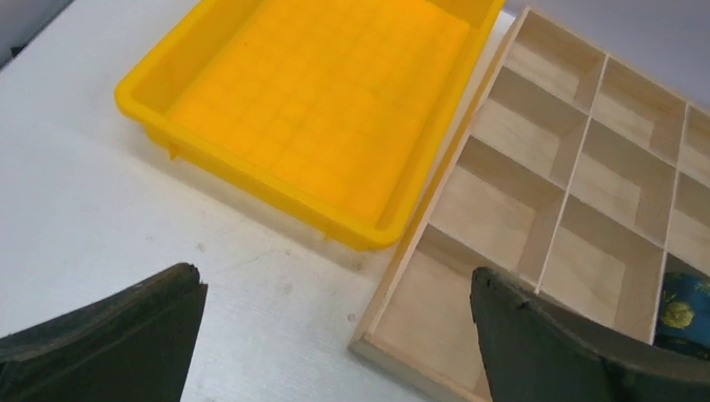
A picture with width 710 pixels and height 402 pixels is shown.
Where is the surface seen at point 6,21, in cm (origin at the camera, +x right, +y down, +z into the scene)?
(-33.4, -17.2, 43.6)

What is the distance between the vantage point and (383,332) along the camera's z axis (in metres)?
0.378

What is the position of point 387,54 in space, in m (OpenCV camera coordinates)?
(0.036, -0.162, 0.511)

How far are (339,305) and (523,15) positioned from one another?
15.45 inches

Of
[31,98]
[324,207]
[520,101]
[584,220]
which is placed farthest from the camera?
[520,101]

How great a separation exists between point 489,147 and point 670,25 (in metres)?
0.325

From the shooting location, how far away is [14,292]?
0.324 meters

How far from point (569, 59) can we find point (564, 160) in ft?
0.537

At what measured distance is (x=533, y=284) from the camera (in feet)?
1.245

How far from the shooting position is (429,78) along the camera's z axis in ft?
1.668

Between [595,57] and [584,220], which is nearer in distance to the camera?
[584,220]

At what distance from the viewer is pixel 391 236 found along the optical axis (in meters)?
0.351

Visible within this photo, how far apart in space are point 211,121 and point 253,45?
10.5cm

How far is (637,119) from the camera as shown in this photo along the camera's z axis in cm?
56.6

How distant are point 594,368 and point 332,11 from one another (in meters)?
0.519

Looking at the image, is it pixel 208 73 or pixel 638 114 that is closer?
pixel 208 73

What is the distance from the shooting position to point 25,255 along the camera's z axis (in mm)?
337

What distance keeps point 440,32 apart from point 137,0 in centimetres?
33.3

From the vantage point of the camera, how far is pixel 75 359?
80 millimetres

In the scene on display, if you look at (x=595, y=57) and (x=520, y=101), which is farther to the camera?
(x=595, y=57)

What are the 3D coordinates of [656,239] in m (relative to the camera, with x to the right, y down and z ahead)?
(0.299, 0.038, 0.449)

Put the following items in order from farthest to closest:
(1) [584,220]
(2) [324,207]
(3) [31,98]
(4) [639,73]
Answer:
(4) [639,73] > (1) [584,220] > (3) [31,98] > (2) [324,207]

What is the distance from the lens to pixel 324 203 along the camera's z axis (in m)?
0.357
